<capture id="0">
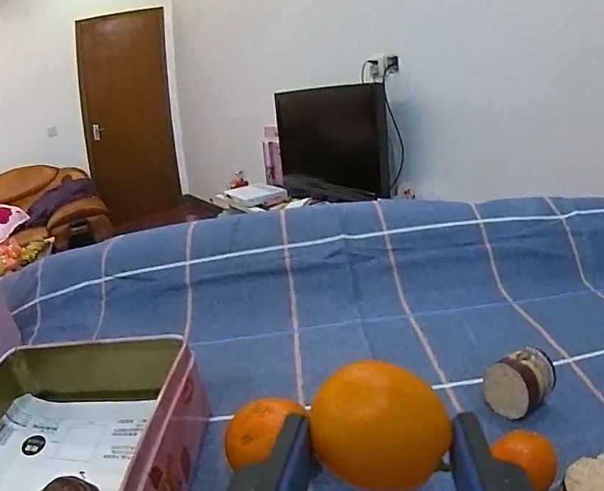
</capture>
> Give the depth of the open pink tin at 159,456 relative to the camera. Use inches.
6.8 inches
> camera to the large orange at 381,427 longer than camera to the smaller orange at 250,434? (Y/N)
N
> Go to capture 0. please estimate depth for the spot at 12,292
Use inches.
16.4 inches
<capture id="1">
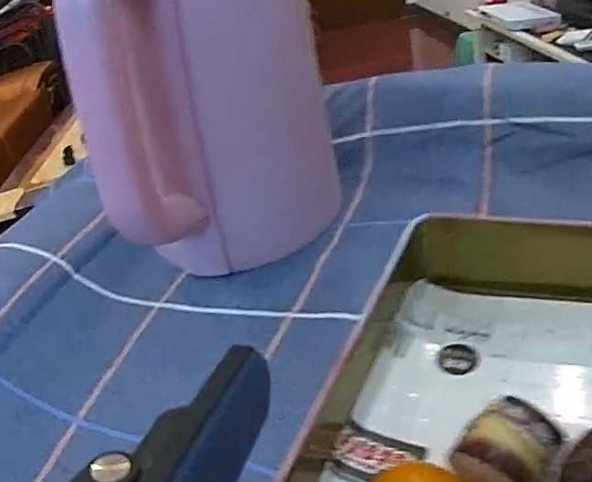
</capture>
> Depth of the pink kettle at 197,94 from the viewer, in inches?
11.0 inches
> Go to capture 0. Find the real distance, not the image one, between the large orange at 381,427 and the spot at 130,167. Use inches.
171.3 inches
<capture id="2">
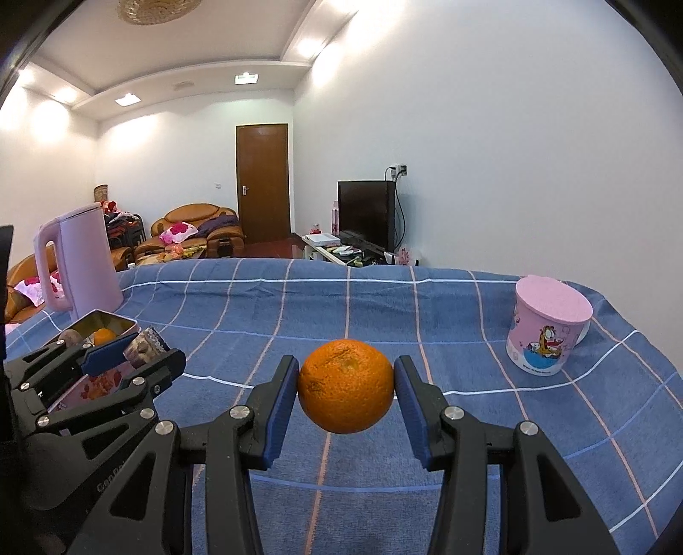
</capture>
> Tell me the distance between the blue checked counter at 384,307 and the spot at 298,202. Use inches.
152.0 inches
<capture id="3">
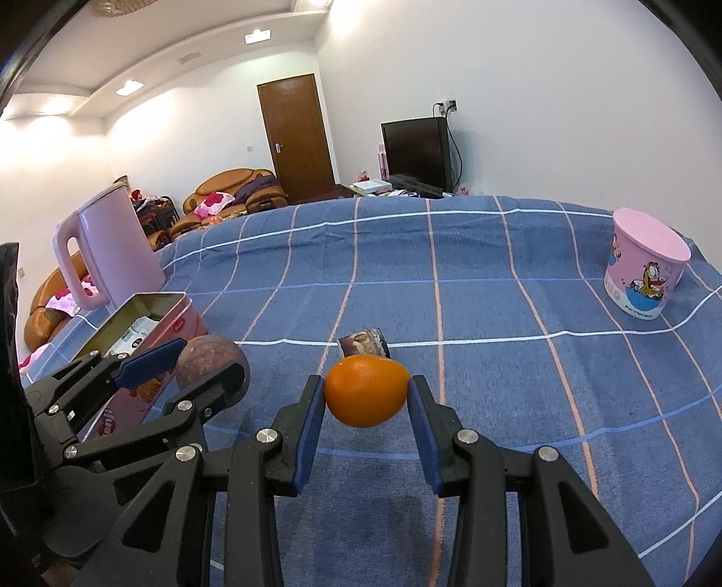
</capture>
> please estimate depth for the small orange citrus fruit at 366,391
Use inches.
4.3 inches
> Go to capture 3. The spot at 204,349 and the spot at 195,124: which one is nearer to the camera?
The spot at 204,349
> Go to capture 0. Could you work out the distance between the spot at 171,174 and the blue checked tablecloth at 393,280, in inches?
165.8 inches
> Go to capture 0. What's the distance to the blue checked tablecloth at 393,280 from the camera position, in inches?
14.4 inches
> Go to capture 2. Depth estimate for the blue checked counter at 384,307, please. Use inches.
12.9 inches
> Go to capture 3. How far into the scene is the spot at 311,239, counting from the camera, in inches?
13.1 inches
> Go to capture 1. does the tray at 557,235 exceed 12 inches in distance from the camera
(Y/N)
N
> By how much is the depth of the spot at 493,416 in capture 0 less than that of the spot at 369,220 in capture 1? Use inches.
5.4 inches
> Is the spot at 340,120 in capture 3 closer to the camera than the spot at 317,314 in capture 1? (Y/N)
N
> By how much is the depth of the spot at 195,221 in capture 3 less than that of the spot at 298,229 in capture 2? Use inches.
56.5 inches
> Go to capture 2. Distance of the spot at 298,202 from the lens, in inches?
154.5 inches
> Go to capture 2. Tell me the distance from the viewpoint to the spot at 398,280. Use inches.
13.5 inches
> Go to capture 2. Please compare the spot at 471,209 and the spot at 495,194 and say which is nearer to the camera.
The spot at 495,194
